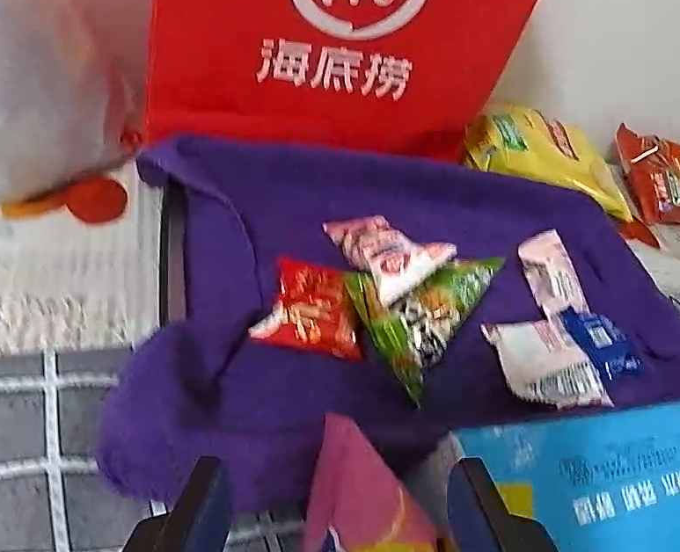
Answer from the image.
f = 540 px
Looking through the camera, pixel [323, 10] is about 29cm away.
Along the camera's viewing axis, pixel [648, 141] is 52cm out.
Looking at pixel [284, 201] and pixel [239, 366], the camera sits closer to pixel [239, 366].
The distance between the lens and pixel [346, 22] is 30cm.
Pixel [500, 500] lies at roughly 9cm from the camera.
